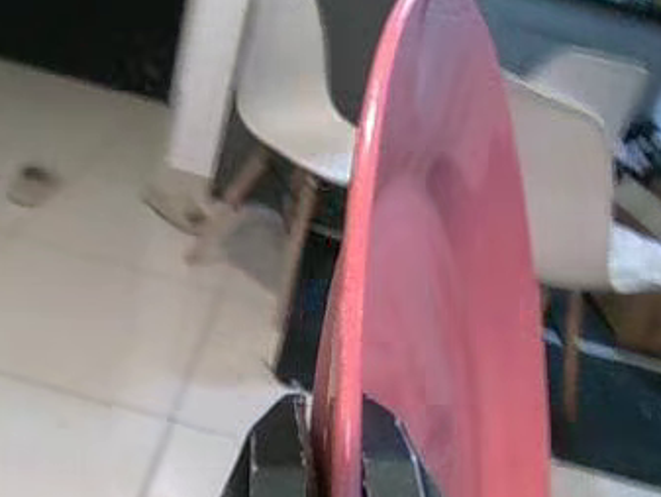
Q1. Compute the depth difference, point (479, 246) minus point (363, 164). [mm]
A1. 104 mm

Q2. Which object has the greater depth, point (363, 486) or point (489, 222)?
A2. Point (489, 222)

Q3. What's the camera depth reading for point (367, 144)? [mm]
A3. 97 mm

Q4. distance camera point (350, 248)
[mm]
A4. 88 mm

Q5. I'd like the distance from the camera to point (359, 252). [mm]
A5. 88 mm

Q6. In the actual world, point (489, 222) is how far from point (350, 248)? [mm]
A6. 116 mm

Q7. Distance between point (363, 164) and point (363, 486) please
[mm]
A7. 37 mm

